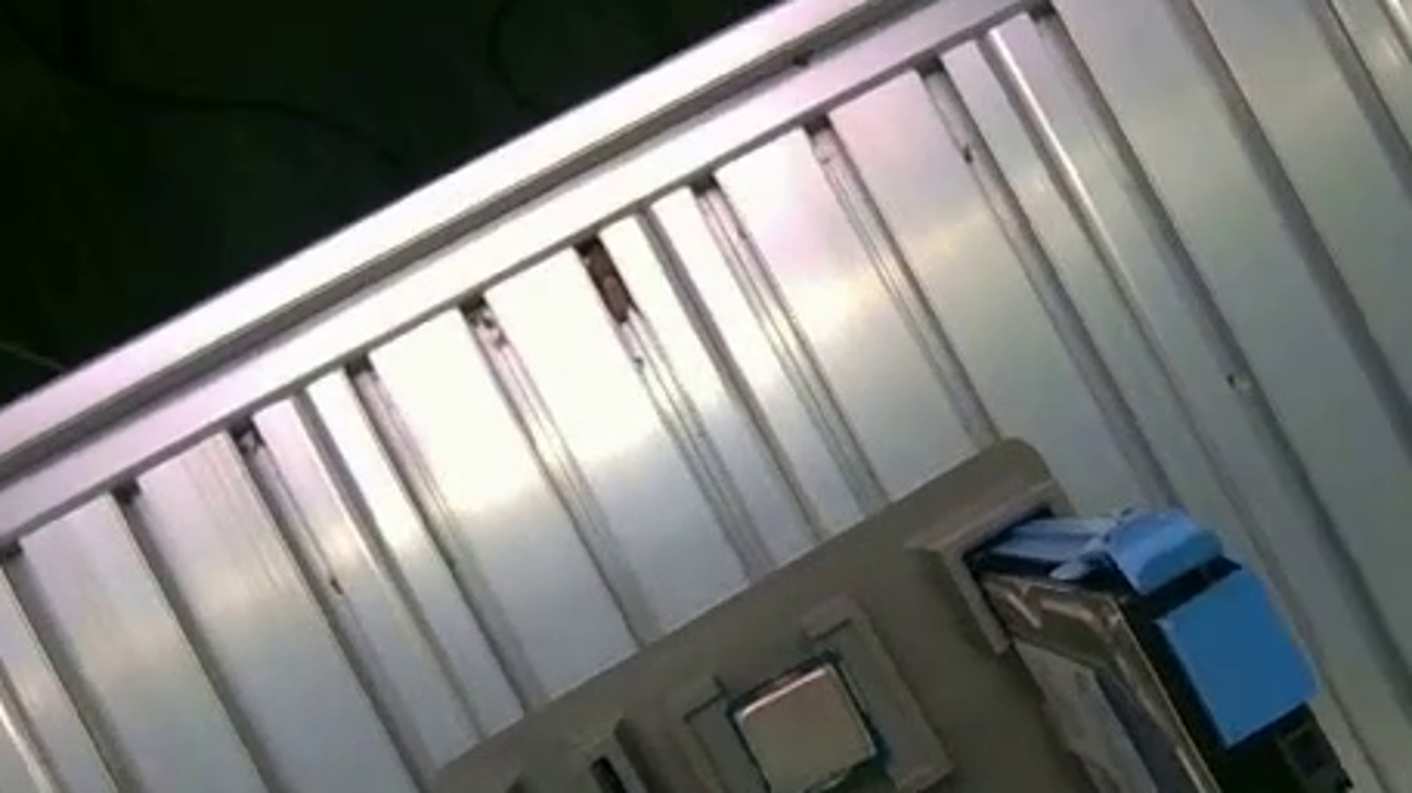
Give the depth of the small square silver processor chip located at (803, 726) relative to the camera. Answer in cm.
35.3
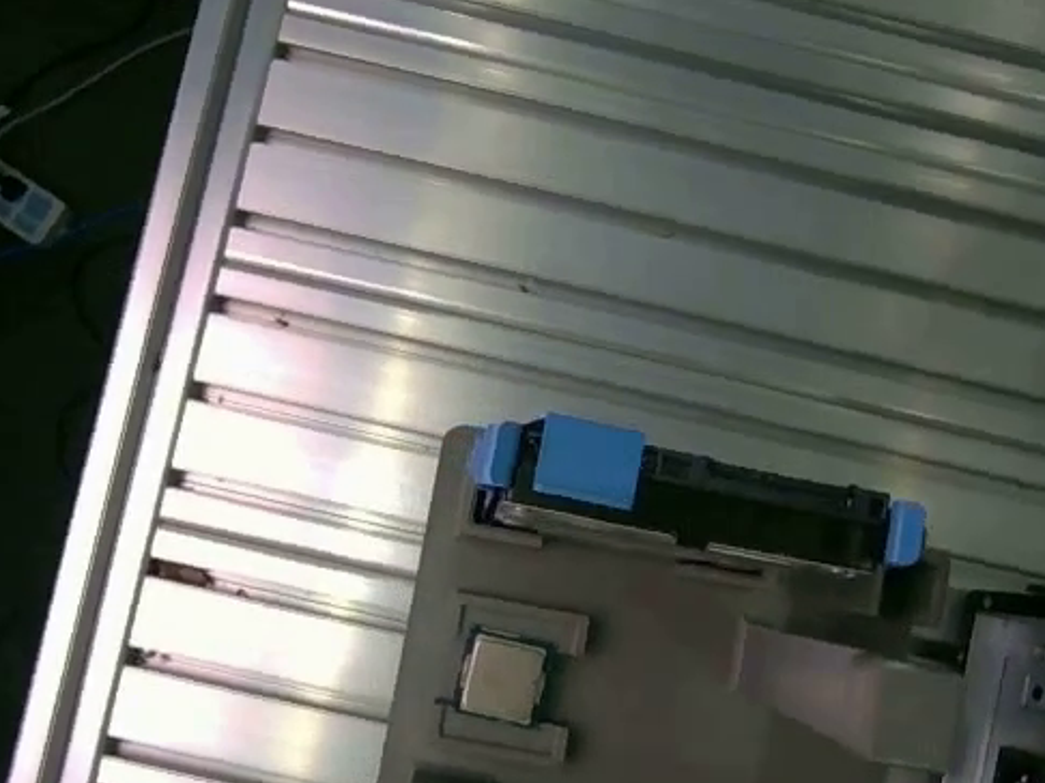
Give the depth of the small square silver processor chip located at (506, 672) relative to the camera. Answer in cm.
35.3
